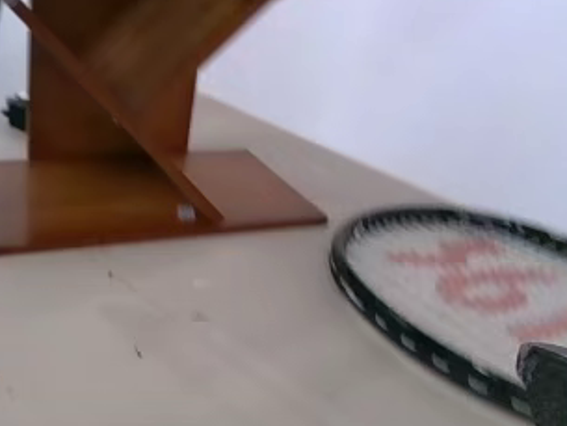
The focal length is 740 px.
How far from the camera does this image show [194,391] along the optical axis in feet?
1.364

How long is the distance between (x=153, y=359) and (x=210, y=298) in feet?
0.281

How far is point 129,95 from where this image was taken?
566 mm

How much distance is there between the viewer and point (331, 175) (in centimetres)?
76.8

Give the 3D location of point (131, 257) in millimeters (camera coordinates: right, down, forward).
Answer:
(-116, 34, 545)

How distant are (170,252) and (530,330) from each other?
0.267 metres

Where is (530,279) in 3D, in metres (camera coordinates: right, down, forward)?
(0.192, 0.054, 0.596)

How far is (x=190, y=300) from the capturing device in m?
0.505

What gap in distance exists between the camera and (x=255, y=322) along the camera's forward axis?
19.44 inches

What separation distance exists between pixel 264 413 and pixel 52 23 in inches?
15.92

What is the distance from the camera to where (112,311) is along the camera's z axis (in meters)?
0.475

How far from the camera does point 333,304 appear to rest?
533 mm

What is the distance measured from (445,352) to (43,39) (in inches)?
15.56

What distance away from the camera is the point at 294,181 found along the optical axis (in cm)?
73.7

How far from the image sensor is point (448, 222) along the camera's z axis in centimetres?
67.6

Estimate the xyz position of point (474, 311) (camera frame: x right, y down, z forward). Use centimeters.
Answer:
(13.6, 7.1, 53.7)

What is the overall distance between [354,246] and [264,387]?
0.649 ft

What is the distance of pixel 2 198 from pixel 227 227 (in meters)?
0.188
